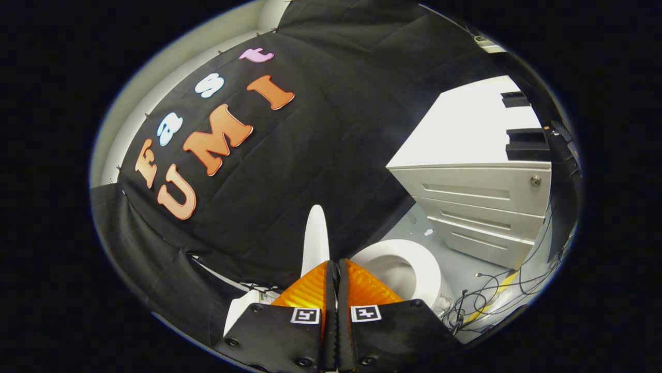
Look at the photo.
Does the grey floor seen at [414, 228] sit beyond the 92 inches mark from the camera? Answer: No
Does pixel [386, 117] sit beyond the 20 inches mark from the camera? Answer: Yes
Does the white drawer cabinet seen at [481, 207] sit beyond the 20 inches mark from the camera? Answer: No
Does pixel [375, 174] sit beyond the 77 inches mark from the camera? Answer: No
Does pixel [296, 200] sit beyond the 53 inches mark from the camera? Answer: No
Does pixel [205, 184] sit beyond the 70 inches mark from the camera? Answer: No
